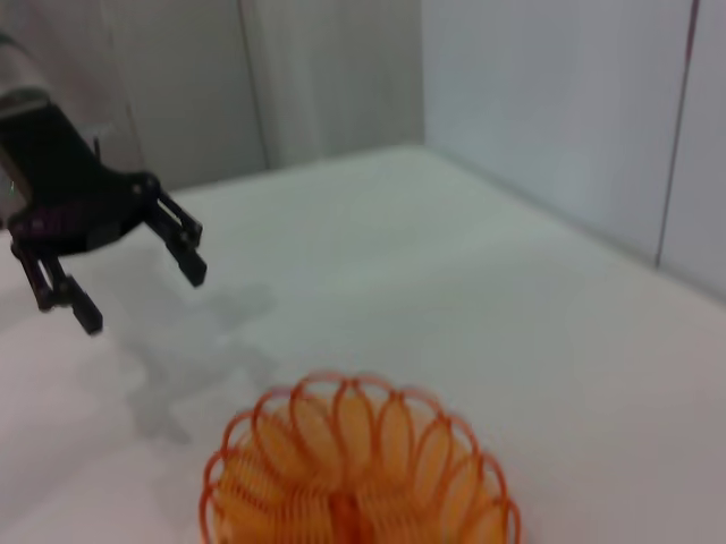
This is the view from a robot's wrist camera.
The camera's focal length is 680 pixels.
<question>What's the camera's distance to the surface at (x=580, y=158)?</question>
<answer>0.661 metres</answer>
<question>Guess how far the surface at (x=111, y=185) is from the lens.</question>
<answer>0.395 metres</answer>
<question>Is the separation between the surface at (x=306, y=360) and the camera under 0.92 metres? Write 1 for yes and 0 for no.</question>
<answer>1</answer>
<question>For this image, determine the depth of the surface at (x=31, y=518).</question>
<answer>0.396 metres</answer>
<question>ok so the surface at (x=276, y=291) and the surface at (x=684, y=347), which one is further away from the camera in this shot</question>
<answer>The surface at (x=276, y=291)</answer>
